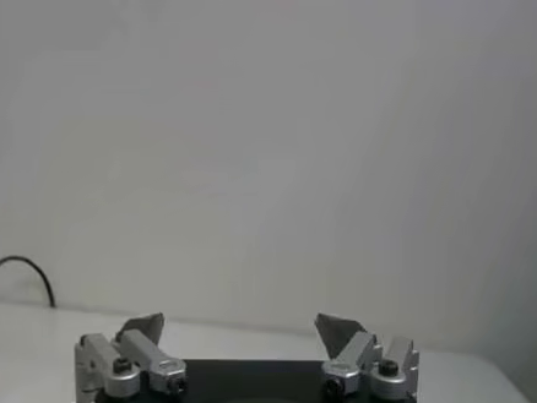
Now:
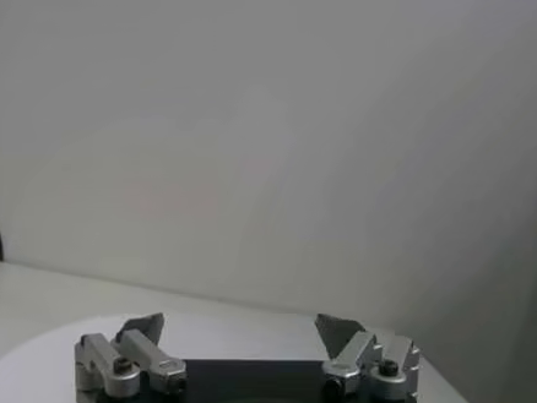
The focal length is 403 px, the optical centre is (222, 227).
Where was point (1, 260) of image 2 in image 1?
[52, 305]
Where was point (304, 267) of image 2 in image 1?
[362, 285]
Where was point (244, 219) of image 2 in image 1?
[286, 240]
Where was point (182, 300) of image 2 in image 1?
[229, 334]
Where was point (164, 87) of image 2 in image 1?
[180, 110]
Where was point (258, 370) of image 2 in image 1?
on the gripper
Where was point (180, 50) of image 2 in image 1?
[191, 68]
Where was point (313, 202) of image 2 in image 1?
[363, 211]
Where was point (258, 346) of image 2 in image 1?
hidden
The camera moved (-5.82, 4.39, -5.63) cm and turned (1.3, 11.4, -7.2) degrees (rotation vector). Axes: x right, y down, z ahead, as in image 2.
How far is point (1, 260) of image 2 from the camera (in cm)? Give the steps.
Same point in image 1: (52, 305)
Lens distortion: small
Corrected for the turn = (52, 305) rotated by (-1.3, -11.4, 7.2) degrees = (-64, 294)
Disparity in x = -64 - 1 = -65 px
Pixels from centre = -64 - 222 = -286 px
Depth = (focal length * move right - pixels from centre * move ahead) / disparity = (403 * (-5.82) - (-286) * (-5.63)) / (-65) = (-2345.46 - 1610.18) / (-65) = -3955.64 / (-65) = 60.9 cm
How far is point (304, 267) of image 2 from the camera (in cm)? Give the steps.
Same point in image 1: (362, 285)
Lens distortion: small
Corrected for the turn = (362, 285) rotated by (-1.3, -11.4, 7.2) degrees = (269, 303)
Disparity in y = 303 - 267 = 36 px
Pixels from centre = 303 - 227 = 76 px
Depth = (focal length * move down - pixels from centre * move ahead) / disparity = (403 * 4.39 - 76 * (-5.63)) / 36 = (1769.17 - (-427.88)) / 36 = 2197.05 / 36 = 61.0 cm
